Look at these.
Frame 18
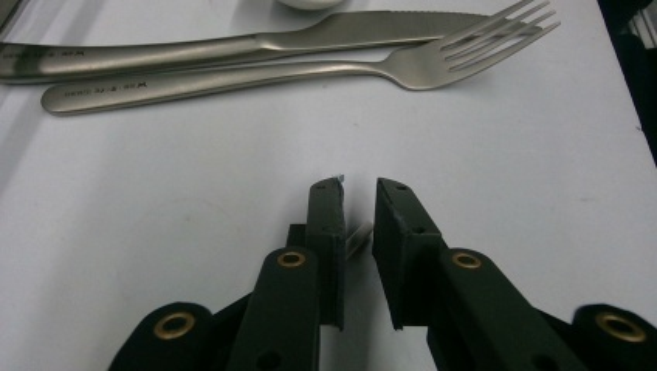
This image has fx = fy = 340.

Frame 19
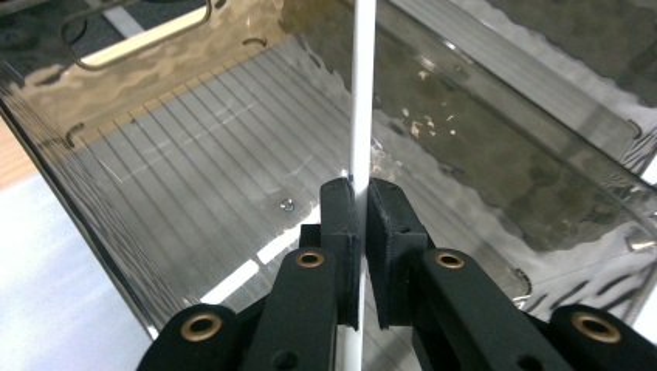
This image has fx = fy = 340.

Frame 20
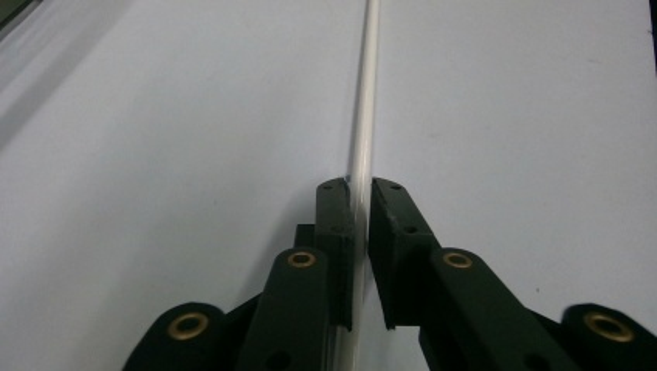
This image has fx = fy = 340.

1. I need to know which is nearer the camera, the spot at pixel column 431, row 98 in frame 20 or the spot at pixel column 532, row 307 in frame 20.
The spot at pixel column 532, row 307 in frame 20.
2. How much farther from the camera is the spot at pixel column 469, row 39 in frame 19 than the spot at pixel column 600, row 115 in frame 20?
13.9 centimetres.
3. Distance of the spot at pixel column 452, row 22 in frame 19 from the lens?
About 29.4 centimetres.
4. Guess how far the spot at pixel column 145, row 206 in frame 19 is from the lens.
About 19.1 centimetres.
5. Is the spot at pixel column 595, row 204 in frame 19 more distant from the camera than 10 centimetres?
Yes.
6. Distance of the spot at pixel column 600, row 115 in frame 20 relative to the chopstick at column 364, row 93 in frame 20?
About 10.6 centimetres.
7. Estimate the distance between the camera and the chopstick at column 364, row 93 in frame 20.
About 13.5 centimetres.
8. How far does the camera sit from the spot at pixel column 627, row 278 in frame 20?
About 11.9 centimetres.
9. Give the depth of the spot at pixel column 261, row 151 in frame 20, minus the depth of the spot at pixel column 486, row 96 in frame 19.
-4.2 centimetres.
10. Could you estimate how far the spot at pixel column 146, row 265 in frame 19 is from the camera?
About 17.4 centimetres.
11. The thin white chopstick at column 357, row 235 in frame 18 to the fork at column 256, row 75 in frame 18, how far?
About 7.7 centimetres.
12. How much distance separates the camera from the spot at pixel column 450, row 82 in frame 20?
About 14.4 centimetres.
